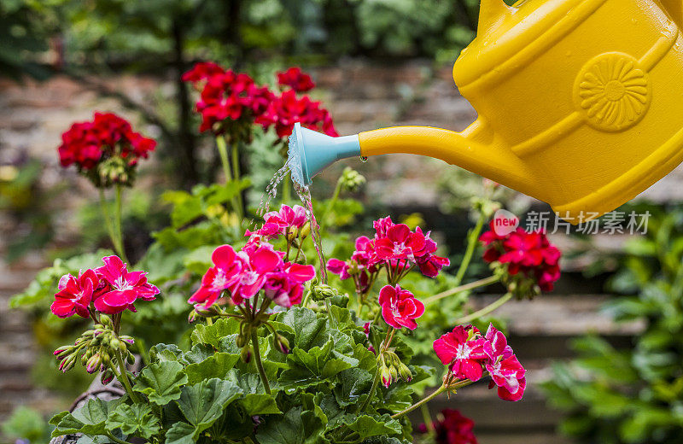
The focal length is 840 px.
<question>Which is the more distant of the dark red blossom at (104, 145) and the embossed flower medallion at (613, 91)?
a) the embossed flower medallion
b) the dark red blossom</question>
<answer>b</answer>
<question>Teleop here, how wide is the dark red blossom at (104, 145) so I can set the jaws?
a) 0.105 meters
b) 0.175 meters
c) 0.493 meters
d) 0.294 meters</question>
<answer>a</answer>
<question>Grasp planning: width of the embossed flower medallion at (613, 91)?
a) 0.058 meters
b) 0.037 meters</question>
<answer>a</answer>
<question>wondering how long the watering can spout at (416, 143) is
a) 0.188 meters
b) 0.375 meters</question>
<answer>a</answer>
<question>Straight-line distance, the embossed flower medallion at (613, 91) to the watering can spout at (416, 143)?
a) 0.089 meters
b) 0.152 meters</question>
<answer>b</answer>
